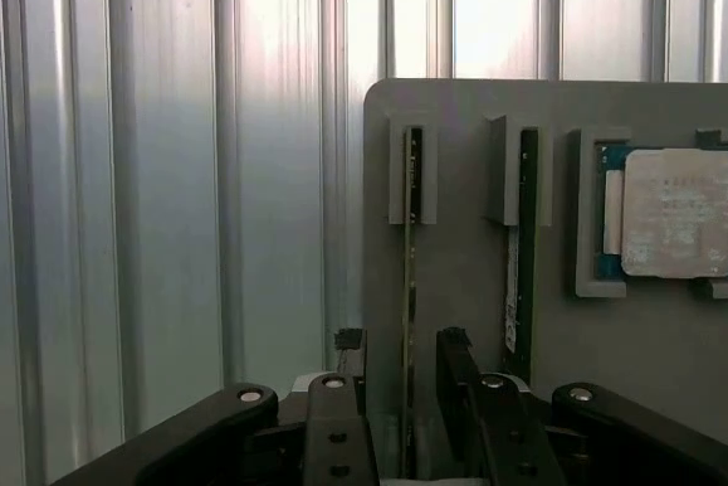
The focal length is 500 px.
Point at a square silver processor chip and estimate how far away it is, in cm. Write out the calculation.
Location: (680, 190)
Endpoints: (677, 277), (682, 149)
Size in the image = √((682 − 677)² + (277 − 149)²) = 128 px
True size ≈ 4.3 cm
Depth = focal length × true size ÷ size in the image = 500 × 4.3 ÷ 128 = 16.8 cm
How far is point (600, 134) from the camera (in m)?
0.167
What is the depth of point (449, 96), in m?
0.177
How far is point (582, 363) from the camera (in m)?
0.179
